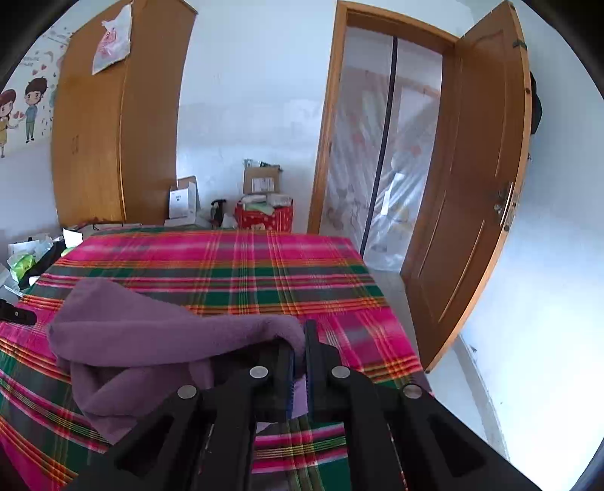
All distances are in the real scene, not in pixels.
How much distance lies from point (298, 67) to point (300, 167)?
2.112 feet

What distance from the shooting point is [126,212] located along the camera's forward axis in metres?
0.919

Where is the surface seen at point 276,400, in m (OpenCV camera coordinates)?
(-0.008, 0.046, 0.068)

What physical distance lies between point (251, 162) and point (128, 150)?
739mm

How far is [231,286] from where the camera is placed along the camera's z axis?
1.266ft

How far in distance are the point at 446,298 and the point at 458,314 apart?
0.532 feet

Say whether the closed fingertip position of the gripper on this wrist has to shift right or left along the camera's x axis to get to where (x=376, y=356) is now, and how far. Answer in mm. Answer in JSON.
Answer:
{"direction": "right", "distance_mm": 103}

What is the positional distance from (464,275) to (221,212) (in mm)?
1426

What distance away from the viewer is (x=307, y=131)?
1186 mm

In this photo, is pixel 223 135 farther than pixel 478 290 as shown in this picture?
Yes

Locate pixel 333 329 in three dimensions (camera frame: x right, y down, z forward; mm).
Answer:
(50, 95, 328)

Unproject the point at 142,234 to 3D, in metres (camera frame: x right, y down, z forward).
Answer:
(-0.422, -0.082, 0.516)

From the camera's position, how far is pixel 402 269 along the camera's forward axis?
5.971 ft

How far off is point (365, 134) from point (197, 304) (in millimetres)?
1567

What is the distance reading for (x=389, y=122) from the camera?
132.5 cm

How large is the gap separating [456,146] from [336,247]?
1.124 metres

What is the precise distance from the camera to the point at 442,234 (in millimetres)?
1159

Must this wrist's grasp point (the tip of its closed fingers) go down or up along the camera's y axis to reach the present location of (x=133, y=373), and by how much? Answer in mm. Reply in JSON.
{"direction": "down", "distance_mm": 41}

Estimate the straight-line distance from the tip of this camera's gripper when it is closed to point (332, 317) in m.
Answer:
0.232

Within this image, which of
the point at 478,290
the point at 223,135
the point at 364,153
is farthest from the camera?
the point at 364,153

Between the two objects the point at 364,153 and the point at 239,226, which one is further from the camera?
the point at 364,153

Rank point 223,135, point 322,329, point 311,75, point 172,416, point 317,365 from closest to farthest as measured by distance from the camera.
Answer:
point 172,416 → point 317,365 → point 322,329 → point 311,75 → point 223,135

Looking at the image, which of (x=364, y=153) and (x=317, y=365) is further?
(x=364, y=153)

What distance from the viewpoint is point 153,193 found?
3.727 feet

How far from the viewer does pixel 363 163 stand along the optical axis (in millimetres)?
1507

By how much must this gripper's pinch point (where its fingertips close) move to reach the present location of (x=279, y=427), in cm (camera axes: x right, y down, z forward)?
(-2.1, 12.9, 6.5)

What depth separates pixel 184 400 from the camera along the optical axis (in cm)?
6.0
